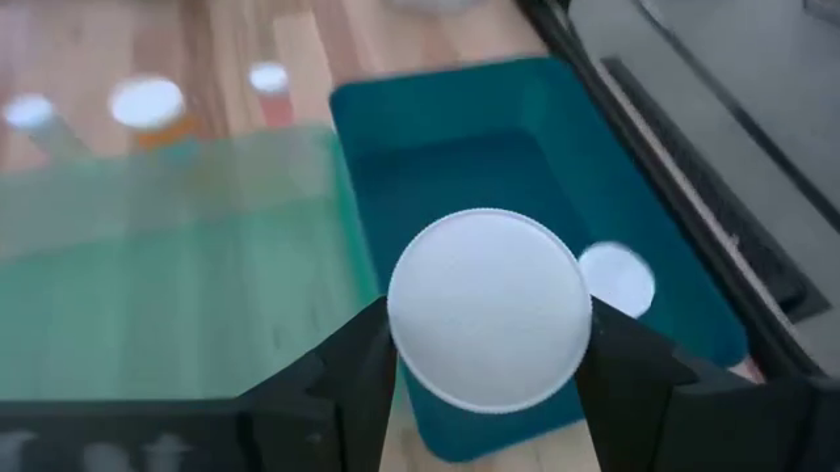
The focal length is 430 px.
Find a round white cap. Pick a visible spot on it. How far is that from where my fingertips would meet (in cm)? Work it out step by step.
Where the fingertips would meet: pixel (462, 310), depth ≈ 10.9 cm
Round white cap: pixel (617, 270), depth ≈ 24.2 cm
Ahead = object depth - fingertip depth = 24.2 - 10.9 = 13.3 cm
Right of the fingertips ≈ 10.1 cm
Down from the fingertips ≈ 0.0 cm
Straight-line distance = √(ahead² + right² + down²) = √(13.3² + 10.1² + 0.0²) = 16.7 cm
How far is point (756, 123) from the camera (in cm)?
148.9
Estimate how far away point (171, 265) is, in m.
0.297
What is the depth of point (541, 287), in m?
0.094
